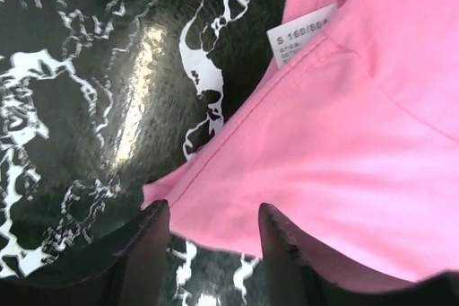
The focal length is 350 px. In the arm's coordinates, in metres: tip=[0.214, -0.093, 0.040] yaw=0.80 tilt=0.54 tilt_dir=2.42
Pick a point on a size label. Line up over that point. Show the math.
Size label: at (289, 39)
Spot straight below the gripper: (214, 193)
Error right in the image ≈ 0.031 m
Error up in the image ≈ 0.072 m
Image right, in the arm's axes = (cos(yaw), sin(yaw)) = (cos(0.80), sin(0.80)) = (0.697, 0.717)
Image up, in the arm's axes = (-sin(yaw), cos(yaw)) = (-0.717, 0.697)
Move = error right * image right + error up * image up = 0.031 * (0.697, 0.717) + 0.072 * (-0.717, 0.697) = (-0.030, 0.072) m
New position = tip + move = (0.214, -0.093) + (-0.030, 0.072) = (0.184, -0.021) m
Length of the move = sqrt((-0.030)^2 + 0.072^2) = 0.078 m
Lined up already (within 0.02 m)? 0.078 >= 0.02, so no
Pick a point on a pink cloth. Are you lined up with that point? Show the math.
Pink cloth: at (372, 138)
Spot straight below the gripper: (214, 193)
Error right in the image ≈ 0.071 m
Error up in the image ≈ 0.029 m
Image right, in the arm's axes = (cos(yaw), sin(yaw)) = (cos(0.80), sin(0.80)) = (0.697, 0.717)
Image up, in the arm's axes = (-sin(yaw), cos(yaw)) = (-0.717, 0.697)
Move = error right * image right + error up * image up = 0.071 * (0.697, 0.717) + 0.029 * (-0.717, 0.697) = (0.029, 0.071) m
New position = tip + move = (0.214, -0.093) + (0.029, 0.071) = (0.243, -0.022) m
Length of the move = sqrt(0.029^2 + 0.071^2) = 0.077 m
Lined up (within 0.02 m)? 0.077 >= 0.02, so no
